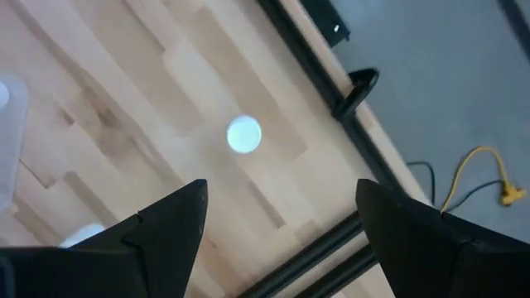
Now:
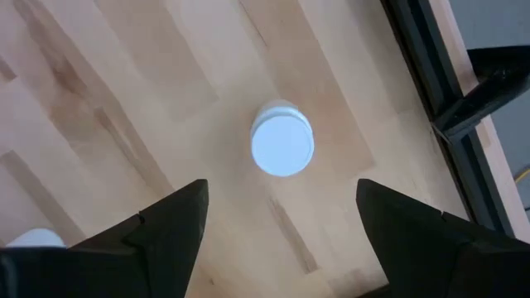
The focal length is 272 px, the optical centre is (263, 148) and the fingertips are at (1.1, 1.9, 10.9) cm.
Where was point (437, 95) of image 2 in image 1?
[331, 99]
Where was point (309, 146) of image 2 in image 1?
[258, 135]
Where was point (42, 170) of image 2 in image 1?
[93, 182]
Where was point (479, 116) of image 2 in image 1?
[355, 105]
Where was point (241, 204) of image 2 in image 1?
[227, 185]
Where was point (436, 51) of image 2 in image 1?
[322, 72]
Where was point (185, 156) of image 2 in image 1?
[188, 158]
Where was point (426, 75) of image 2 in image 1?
[321, 88]
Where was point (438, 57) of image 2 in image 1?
[324, 75]
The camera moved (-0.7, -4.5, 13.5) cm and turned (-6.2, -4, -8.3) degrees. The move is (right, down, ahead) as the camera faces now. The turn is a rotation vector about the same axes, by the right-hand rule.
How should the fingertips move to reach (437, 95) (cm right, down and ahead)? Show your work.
Match in image 1: (331, 99)
Lens distortion: small
Corrected for the turn = (331, 99) rotated by (6.2, 4, 8.3) degrees = (362, 79)
Disparity in x = 362 - 437 = -75 px
Pixels from centre = 362 - 263 = 99 px
Depth = (focal length * move right - pixels from centre * move ahead) / disparity = (272 * (-0.7) - 99 * 13.5) / (-75) = (-190.4 - 1336.5) / (-75) = -1526.9 / (-75) = 20.4 cm
Right of the camera ≈ 13.2 cm
Down from the camera ≈ -4.0 cm
From the fingertips = (right, down, depth) - fingertips = (13.2, -4.0, 20.4) - (1.1, 1.9, 10.9) = (12.1, -5.9, 9.5) cm
Between the fingers? no
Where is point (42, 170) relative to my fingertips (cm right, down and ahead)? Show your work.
Match in image 1: (93, 182)
Lens distortion: small
Corrected for the turn = (93, 182) rotated by (6.2, 4, 8.3) degrees = (118, 129)
Disparity in x = 118 - 42 = 76 px
Pixels from centre = 118 - 263 = -145 px
Depth = (focal length * move right - pixels from centre * move ahead) / disparity = (272 * (-0.7) - (-145) * 13.5) / 76 = (-190.4 - (-1957.5)) / 76 = 1767.1 / 76 = 23.3 cm
Right of the camera ≈ -19.2 cm
Down from the camera ≈ 2.0 cm
From the fingertips = (right, down, depth) - fingertips = (-19.2, 2.0, 23.3) - (1.1, 1.9, 10.9) = (-20.3, 0.1, 12.4) cm
Between the fingers? no
